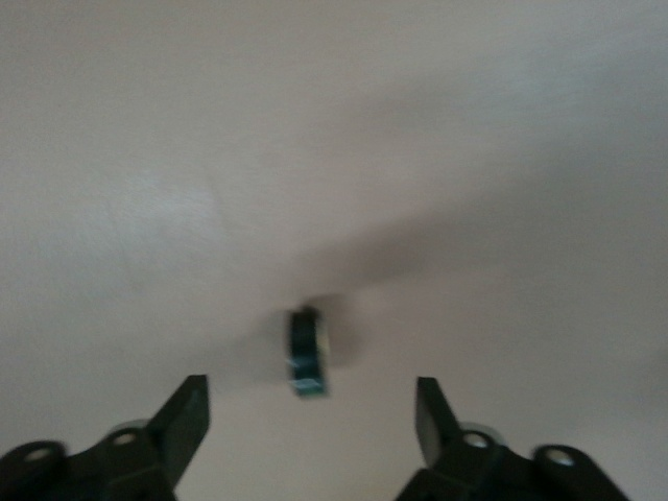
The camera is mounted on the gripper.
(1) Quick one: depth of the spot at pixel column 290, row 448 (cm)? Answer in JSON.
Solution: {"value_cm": 29.0}
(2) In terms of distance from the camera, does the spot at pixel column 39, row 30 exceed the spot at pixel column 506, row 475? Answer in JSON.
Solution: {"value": true}
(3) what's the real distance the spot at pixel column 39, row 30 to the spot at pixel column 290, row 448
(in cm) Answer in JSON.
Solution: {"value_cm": 30.5}
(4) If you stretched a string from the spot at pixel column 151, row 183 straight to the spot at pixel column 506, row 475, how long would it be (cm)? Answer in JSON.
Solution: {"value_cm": 23.6}
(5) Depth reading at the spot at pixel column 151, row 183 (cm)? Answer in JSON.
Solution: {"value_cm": 24.7}
